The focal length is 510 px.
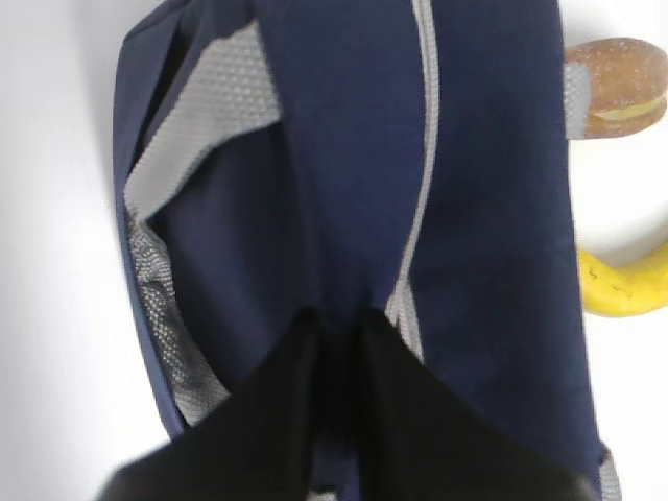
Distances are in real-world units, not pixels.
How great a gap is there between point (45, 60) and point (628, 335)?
448 mm

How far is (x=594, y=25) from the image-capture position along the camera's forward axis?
0.37 metres

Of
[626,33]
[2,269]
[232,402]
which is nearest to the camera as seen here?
[232,402]

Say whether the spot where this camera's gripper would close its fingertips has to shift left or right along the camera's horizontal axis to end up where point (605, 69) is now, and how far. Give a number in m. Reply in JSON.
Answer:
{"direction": "right", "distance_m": 0.168}

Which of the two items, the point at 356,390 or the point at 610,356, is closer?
the point at 356,390

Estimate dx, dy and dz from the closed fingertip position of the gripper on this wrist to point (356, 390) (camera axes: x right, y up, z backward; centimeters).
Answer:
(0.3, -0.1, 1.2)

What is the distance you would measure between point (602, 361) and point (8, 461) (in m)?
0.41

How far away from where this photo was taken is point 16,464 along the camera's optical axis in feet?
0.95

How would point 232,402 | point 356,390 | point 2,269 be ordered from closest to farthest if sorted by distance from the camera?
point 232,402
point 356,390
point 2,269

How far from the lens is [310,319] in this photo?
10.9cm

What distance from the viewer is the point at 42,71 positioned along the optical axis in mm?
280

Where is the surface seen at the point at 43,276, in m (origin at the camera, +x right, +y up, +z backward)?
(-0.161, -0.024, -0.287)

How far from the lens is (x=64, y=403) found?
11.62 inches

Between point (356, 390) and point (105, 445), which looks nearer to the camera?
point (356, 390)

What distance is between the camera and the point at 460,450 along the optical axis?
0.214 feet

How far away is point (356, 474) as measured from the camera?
0.370 feet

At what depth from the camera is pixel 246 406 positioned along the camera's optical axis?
0.08 metres

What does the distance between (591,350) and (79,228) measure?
37.4 centimetres

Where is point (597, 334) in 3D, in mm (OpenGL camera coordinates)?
(206, -79, -405)

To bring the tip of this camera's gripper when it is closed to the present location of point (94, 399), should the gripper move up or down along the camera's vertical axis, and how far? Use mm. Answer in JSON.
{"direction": "down", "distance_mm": 64}

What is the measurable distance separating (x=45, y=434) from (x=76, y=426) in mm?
16

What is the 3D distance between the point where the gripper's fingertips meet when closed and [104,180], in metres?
0.23

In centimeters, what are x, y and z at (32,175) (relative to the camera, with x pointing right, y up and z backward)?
(-16.4, 3.1, -28.2)

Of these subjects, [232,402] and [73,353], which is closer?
[232,402]

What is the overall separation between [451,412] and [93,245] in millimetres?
267

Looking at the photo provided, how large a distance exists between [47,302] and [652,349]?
44.1 centimetres

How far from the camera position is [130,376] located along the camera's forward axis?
0.31m
